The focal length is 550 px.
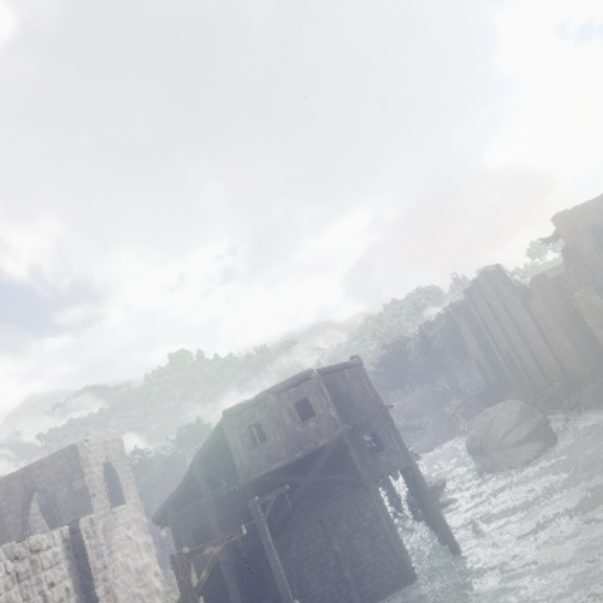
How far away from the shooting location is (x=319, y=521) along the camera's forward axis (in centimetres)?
2732

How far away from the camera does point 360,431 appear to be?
28077mm

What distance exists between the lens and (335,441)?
26.1 metres

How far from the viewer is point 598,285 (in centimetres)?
4328

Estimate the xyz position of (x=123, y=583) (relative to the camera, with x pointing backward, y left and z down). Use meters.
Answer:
(-36.04, 9.83, 15.55)

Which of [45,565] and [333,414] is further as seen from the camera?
[333,414]

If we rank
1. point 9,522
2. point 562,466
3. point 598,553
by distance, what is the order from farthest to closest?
point 9,522 > point 562,466 > point 598,553

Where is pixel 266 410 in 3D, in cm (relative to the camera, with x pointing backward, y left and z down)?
(-2663, 143, 473)

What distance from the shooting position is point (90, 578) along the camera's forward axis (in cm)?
1901

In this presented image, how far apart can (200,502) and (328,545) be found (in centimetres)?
611

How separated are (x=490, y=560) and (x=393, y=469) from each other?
5.46 m

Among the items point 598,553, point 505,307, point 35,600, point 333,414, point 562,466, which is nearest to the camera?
point 35,600

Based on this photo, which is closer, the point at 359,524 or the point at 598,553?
the point at 598,553

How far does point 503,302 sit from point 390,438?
101 ft

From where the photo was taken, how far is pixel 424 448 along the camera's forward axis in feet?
223

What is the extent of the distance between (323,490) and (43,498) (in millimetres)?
34089

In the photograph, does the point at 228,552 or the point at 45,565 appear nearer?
the point at 45,565

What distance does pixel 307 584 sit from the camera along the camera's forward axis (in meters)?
26.8

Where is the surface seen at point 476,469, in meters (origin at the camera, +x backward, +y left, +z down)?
(-45.33, -14.04, 12.89)

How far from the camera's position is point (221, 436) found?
3021 centimetres

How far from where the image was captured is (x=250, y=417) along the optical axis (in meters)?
26.6

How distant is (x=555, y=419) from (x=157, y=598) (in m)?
30.7

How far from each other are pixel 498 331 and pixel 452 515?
26804 mm
